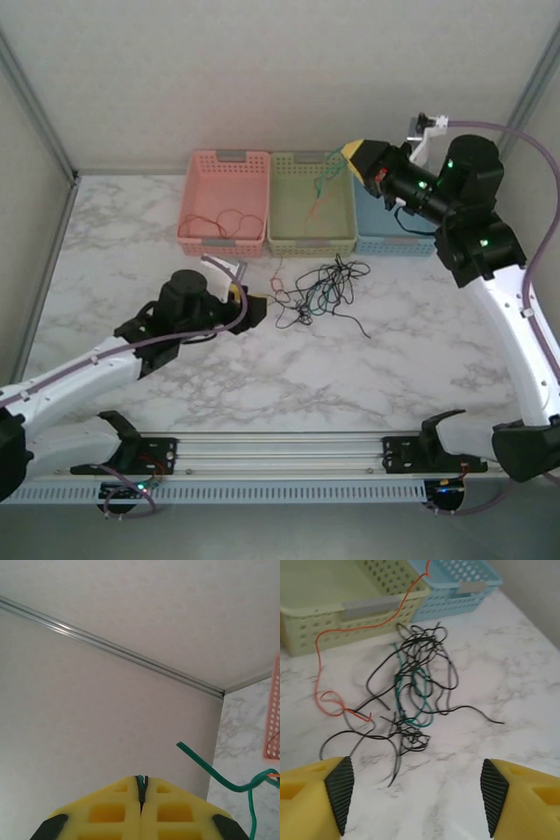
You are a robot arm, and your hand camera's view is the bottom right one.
Query: how much further forward from the gripper tips to the green basket at 300,633
Result: 187 mm.
Query: Need to align with the green basket at 300,633: what's my horizontal and vertical correction?
Result: Left: 135 mm and up: 14 mm.
